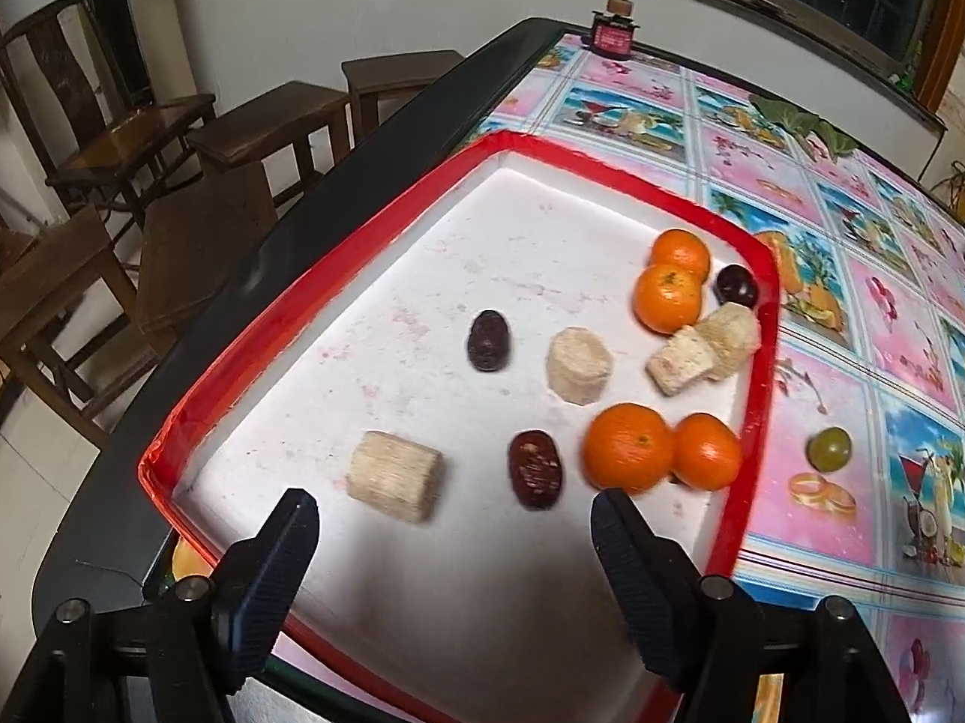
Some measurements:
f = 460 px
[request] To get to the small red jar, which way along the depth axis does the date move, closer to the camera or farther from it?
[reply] farther
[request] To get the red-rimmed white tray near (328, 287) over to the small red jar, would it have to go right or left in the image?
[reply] right
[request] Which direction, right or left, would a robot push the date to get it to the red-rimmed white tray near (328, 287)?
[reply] left
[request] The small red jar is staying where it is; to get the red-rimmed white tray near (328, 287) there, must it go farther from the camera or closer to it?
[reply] farther
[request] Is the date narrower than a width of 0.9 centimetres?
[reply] no
